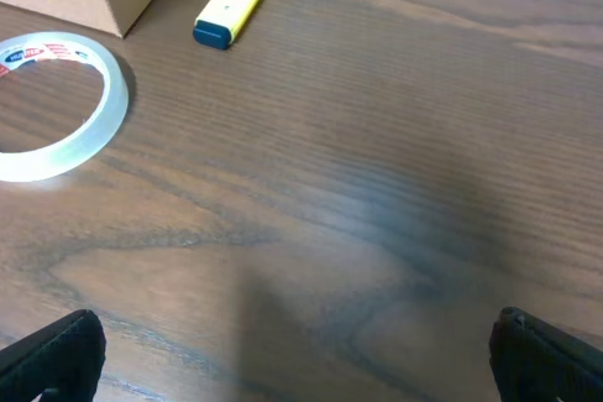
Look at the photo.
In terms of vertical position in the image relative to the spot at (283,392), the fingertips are further up.
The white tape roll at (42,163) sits 0.171 metres from the gripper's fingertips.
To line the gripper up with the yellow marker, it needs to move 0.044 metres to the left.
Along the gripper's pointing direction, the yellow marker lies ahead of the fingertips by 0.198 metres.
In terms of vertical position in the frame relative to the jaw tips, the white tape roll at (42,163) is further up.
